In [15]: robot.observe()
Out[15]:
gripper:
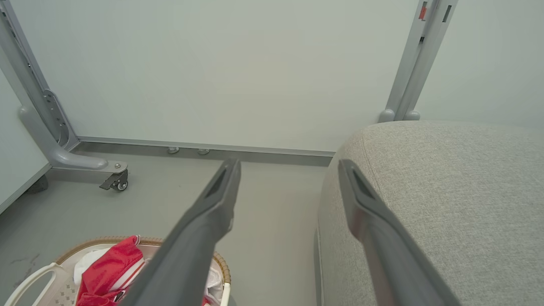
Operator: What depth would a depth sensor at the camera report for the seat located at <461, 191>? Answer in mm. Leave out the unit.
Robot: 261
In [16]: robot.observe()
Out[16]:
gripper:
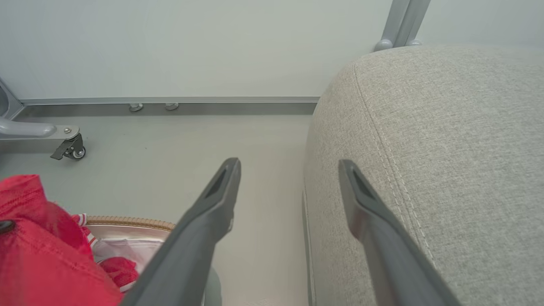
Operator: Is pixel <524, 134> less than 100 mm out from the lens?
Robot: No
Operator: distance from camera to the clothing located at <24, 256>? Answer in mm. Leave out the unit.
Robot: 209
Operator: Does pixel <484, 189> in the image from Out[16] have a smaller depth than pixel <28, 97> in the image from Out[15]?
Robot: Yes
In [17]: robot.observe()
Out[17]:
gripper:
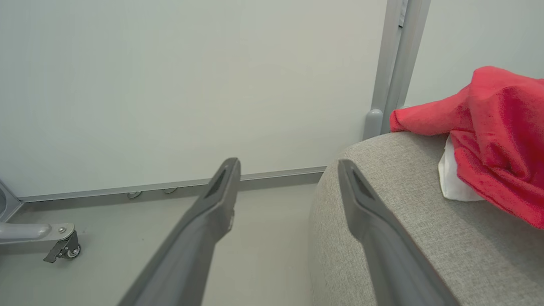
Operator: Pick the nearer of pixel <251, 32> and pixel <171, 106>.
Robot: pixel <251, 32>
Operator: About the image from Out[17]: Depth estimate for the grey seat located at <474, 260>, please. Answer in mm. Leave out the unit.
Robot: 160
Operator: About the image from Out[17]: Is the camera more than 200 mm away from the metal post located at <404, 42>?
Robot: Yes
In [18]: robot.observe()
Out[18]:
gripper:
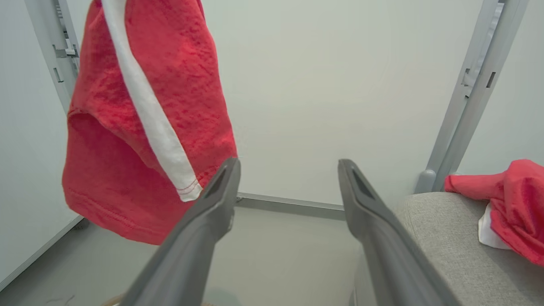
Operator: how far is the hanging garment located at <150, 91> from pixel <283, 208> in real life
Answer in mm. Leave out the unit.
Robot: 726
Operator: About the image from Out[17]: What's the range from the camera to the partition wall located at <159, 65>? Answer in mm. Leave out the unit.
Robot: 483
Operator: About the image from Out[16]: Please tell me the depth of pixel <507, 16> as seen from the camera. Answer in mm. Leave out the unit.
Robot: 495
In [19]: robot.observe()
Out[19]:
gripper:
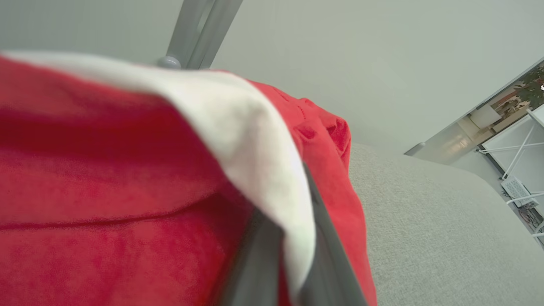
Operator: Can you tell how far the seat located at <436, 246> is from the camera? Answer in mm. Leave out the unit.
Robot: 281
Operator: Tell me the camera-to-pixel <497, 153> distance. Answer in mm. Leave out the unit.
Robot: 2964
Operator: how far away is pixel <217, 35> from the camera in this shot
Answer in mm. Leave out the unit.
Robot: 434
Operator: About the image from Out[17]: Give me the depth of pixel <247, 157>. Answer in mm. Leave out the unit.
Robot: 630
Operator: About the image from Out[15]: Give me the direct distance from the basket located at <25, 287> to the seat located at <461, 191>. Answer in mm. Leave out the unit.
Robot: 595
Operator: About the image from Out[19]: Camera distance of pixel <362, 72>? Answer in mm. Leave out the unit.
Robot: 592
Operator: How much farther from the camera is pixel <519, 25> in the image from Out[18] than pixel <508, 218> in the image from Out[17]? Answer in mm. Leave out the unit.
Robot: 285
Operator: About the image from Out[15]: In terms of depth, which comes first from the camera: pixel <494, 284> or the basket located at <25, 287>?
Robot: pixel <494, 284>
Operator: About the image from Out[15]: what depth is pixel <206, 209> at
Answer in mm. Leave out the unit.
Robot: 82
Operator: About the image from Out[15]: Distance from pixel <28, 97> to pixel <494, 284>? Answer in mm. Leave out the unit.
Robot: 927
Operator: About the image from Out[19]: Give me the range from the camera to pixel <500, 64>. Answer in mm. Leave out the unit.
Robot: 694
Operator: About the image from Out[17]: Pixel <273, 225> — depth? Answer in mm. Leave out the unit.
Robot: 615
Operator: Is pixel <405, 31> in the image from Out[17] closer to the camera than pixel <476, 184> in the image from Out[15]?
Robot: No
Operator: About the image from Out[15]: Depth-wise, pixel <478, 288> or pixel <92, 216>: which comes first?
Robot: pixel <478, 288>
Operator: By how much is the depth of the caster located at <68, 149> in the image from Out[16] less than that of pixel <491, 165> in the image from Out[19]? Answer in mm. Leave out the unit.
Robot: 2418
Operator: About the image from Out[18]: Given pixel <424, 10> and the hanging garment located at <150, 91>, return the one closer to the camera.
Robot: hanging garment located at <150, 91>
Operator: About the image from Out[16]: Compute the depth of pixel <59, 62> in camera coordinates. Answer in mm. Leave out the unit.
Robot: 583
